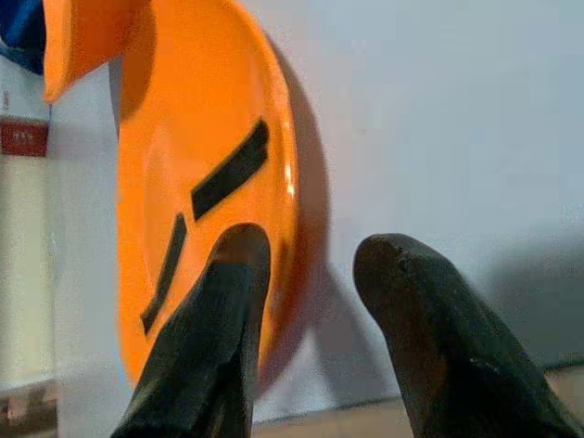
Prompt: Guess how far the plate located at 204,153 is from the lens. (Unit: m)
Response: Estimated at 0.187 m.

Prompt: Q: distance between the plate located at 204,153 and the spot at pixel 388,142, in m?
Response: They're about 0.107 m apart.

Prompt: Is the camera closer to the spot at pixel 504,165 than to the spot at pixel 280,128? Return a boolean.
Response: true

Prompt: Looking at this photo, would you say the spot at pixel 401,297 is nearer to the camera than the spot at pixel 125,328? Return a boolean.
Response: true

